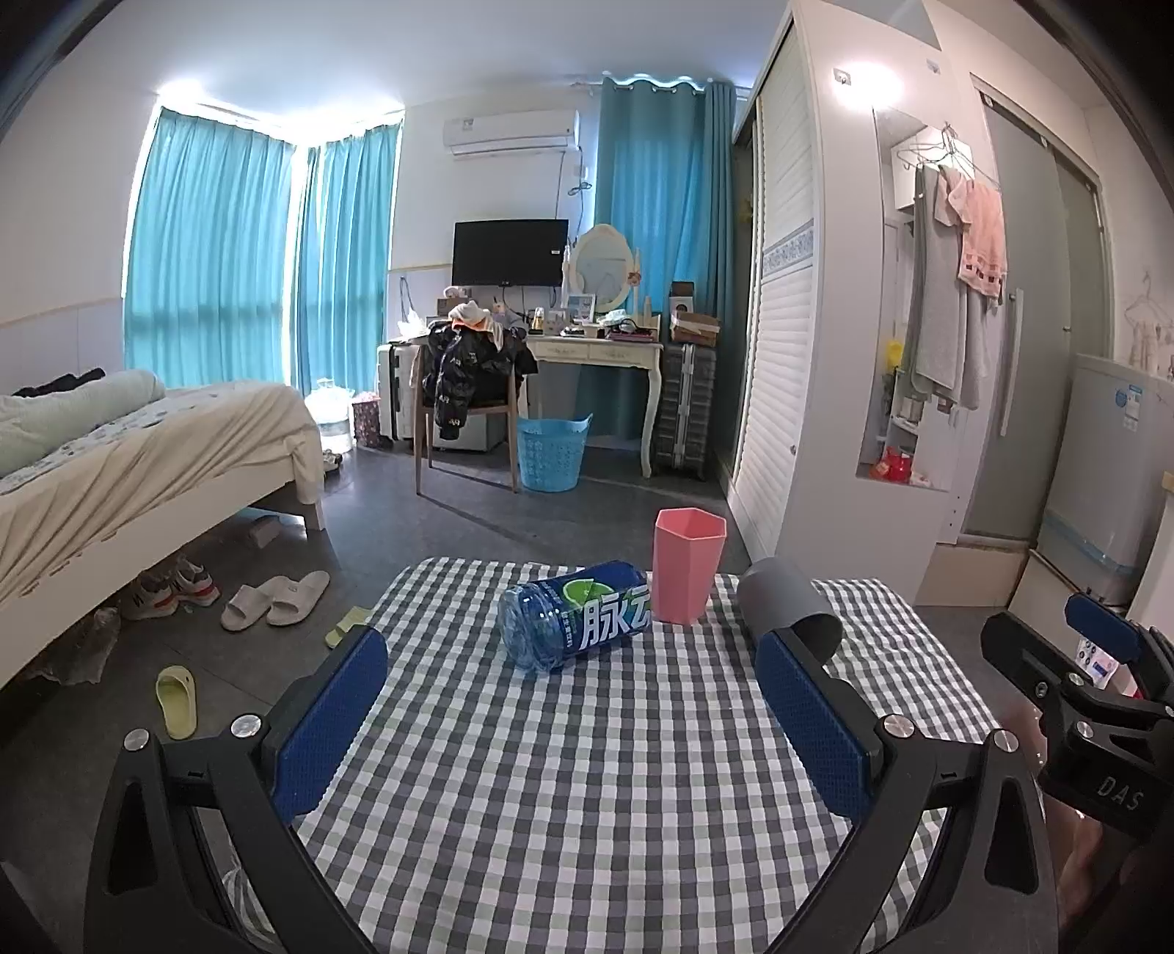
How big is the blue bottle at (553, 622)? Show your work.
Physical size ≈ 12.4 cm
Opposite edges: (499, 636), (650, 599)
Size in pixels = sqrt((650 - 499)^2 + (636 - 599)^2) = 155 px
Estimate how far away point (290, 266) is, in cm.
272.6
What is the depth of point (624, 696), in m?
0.32
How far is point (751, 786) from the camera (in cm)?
23.5
